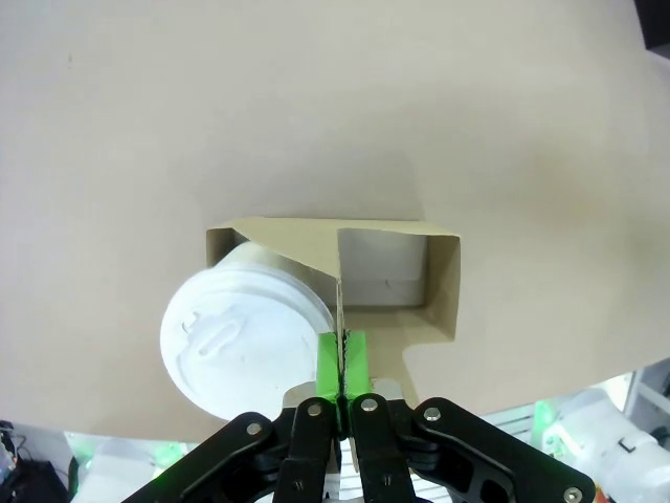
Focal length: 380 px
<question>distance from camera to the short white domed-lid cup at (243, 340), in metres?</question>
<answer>Relative to the camera, the short white domed-lid cup at (243, 340) sits at a depth of 0.168 m.</answer>
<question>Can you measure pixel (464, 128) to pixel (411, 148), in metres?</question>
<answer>The actual distance between pixel (464, 128) and pixel (411, 148) is close to 0.058 m.</answer>
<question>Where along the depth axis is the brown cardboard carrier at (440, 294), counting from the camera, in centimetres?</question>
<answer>The camera sees the brown cardboard carrier at (440, 294) at a depth of 34.0 cm.</answer>
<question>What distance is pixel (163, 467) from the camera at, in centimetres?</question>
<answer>The z-distance from the camera to pixel (163, 467) is 50.9 cm.</answer>
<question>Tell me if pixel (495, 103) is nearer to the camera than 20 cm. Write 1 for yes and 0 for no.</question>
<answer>0</answer>
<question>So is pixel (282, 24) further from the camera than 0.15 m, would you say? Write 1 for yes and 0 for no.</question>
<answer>1</answer>
